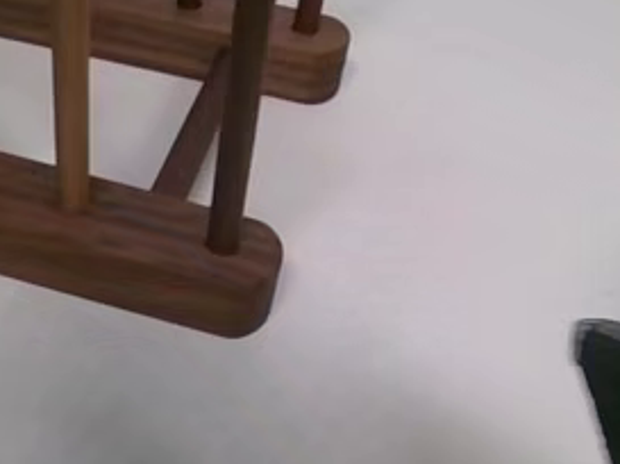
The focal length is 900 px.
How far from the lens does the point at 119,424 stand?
0.598 ft

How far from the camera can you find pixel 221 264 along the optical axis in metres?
0.199

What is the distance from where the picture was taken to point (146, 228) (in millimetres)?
203

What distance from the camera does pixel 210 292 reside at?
19.8 centimetres

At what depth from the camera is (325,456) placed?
0.185 m

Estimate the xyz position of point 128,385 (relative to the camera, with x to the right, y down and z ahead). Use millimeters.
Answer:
(-39, 33, 190)

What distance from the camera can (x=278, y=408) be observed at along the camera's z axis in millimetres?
193

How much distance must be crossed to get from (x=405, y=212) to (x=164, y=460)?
101mm

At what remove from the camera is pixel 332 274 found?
8.87 inches

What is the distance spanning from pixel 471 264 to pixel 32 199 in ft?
0.358

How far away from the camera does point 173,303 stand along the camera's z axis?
0.660 feet

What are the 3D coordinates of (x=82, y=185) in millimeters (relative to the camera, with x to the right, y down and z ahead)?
(-51, -11, 199)

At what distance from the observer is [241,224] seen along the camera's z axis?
0.201m

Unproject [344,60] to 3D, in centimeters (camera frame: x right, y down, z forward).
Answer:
(0.9, -5.1, 28.2)

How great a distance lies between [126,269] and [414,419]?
0.232ft
